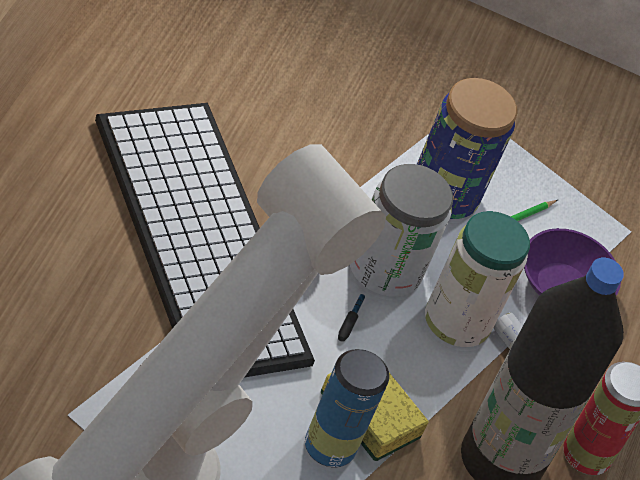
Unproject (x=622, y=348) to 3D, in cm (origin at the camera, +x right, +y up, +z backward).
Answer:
(32.8, -11.7, -209.4)

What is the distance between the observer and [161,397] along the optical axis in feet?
5.139

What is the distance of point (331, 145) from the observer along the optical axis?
7.161 ft

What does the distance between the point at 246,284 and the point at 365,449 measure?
0.398 m

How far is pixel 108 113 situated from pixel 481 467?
568 millimetres

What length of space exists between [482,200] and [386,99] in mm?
173

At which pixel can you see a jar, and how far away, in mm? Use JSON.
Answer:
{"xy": [470, 140], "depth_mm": 2049}

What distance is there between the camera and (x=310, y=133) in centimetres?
218.7

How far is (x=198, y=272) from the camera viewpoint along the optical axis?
1999mm

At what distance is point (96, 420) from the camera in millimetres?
1576

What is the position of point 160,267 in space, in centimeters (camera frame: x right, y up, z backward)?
(-16.5, -2.8, -199.5)

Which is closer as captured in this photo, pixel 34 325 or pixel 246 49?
pixel 34 325

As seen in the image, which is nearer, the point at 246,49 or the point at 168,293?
the point at 168,293

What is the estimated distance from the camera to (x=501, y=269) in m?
1.938

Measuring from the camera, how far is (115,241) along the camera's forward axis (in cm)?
202.2

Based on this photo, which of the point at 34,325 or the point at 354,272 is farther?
the point at 354,272

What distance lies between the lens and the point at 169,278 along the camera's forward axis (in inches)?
78.15

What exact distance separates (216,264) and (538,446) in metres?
0.392
